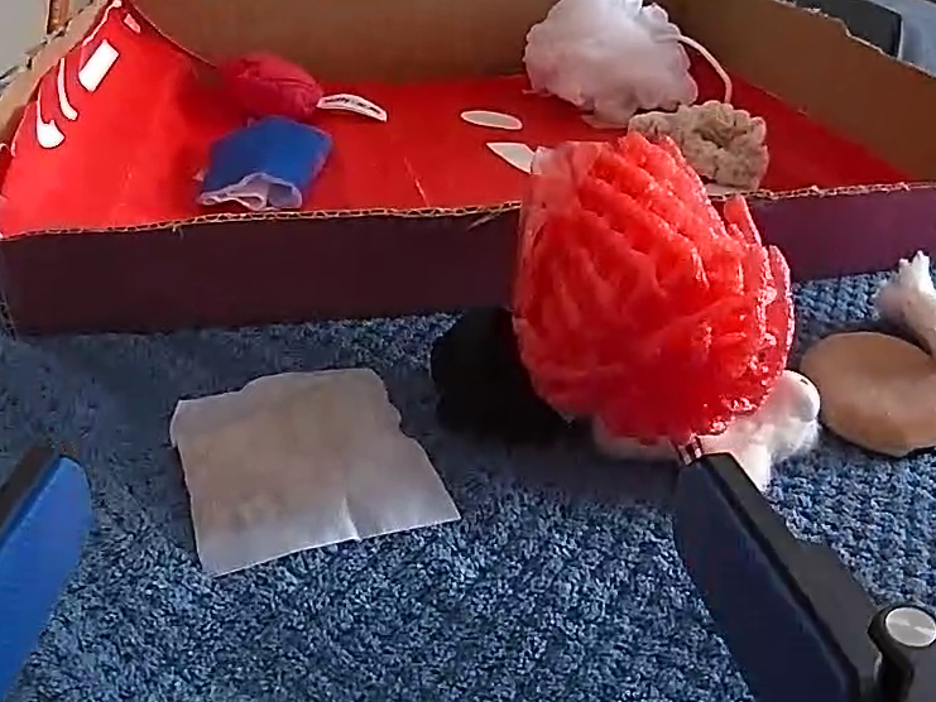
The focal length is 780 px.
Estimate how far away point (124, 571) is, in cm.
14.4
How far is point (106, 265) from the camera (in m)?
0.201
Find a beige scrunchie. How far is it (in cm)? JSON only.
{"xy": [718, 142], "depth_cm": 32.6}
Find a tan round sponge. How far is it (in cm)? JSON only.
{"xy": [888, 392], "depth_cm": 18.0}
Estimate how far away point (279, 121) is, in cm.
33.6
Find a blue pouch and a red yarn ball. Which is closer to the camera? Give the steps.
Blue pouch: at (263, 166), depth: about 28.9 cm
Red yarn ball: at (269, 83), depth: about 36.7 cm
Compare the depths: 28.9 < 36.7
Closer to the camera: blue pouch
